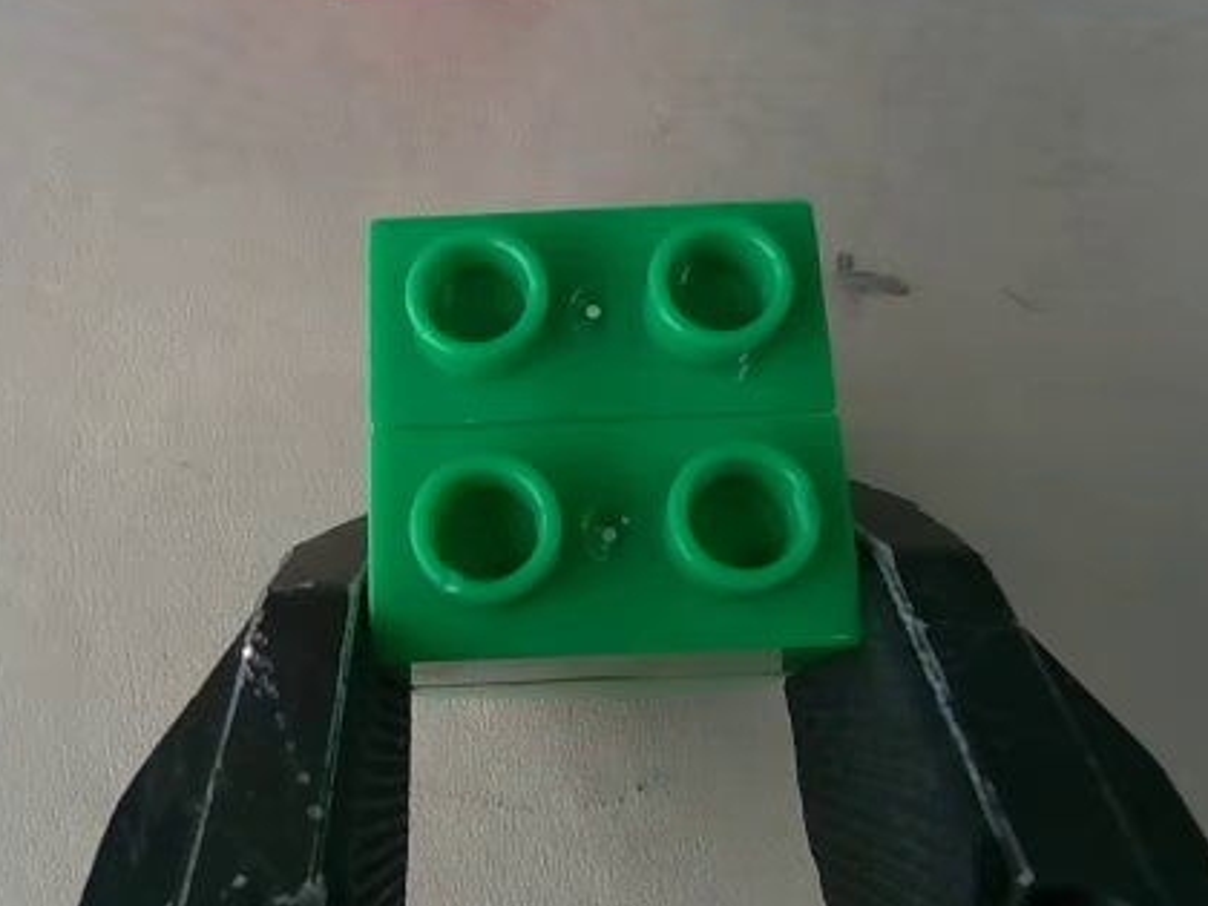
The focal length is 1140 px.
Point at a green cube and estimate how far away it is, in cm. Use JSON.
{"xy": [611, 476], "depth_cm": 8.1}
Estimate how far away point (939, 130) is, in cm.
13.6
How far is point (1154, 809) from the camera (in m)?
0.062
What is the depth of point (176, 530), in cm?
12.3
